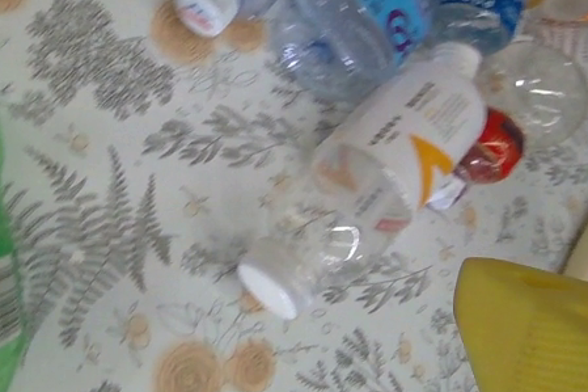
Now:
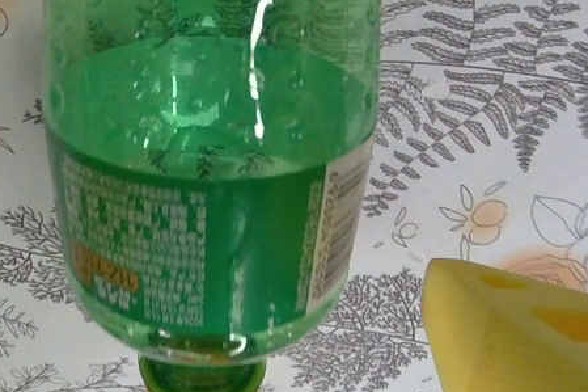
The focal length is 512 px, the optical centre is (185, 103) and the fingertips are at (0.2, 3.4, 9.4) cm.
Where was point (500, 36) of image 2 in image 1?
[98, 221]
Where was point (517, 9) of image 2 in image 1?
[101, 208]
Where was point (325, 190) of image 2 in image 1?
out of view
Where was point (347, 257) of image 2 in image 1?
[15, 326]
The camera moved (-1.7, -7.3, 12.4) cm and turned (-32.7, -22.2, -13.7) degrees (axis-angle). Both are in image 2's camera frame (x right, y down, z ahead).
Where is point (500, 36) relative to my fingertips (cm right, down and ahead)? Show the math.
In image 1: (98, 221)
Lens distortion: small
Without the rotation = (98, 221) rotated by (32.7, 22.2, 13.7) degrees = (314, -82)
Parallax in x = 314 - 500 = -186 px
Pixels from centre = 314 - 185 = 129 px
Depth = (focal length * move right - pixels from centre * move ahead) / parallax = (512 * (-1.7) - 129 * 12.4) / (-186) = (-870.4 - 1599.6) / (-186) = -2470 / (-186) = 13.3 cm
Right of the camera = (x - centre x) * depth / focal length = (500 - 185) * 13.3 / 512 = 8.2 cm
Down from the camera = (y - centre y) * depth / focal length = (36 - 103) * 13.3 / 512 = -1.7 cm
Offset = (right, down, depth) - fingertips = (8.2, -1.7, 13.3) - (0.2, 3.4, 9.4) = (8.0, -5.1, 3.9) cm
If I closed now, would that point be between the fingertips? no
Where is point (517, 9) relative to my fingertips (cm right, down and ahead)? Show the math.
In image 1: (101, 208)
Lens distortion: small
Without the rotation = (101, 208) rotated by (32.7, 22.2, 13.7) degrees = (321, -95)
Parallax in x = 321 - 517 = -196 px
Pixels from centre = 321 - 185 = 136 px
Depth = (focal length * move right - pixels from centre * move ahead) / parallax = (512 * (-1.7) - 136 * 12.4) / (-196) = (-870.4 - 1686.4) / (-196) = -2556.8 / (-196) = 13.0 cm
Right of the camera = (x - centre x) * depth / focal length = (517 - 185) * 13.0 / 512 = 8.4 cm
Down from the camera = (y - centre y) * depth / focal length = (9 - 103) * 13.0 / 512 = -2.4 cm
Offset = (right, down, depth) - fingertips = (8.4, -2.4, 13.0) - (0.2, 3.4, 9.4) = (8.2, -5.8, 3.6) cm
If I closed now, would that point be between the fingertips? no
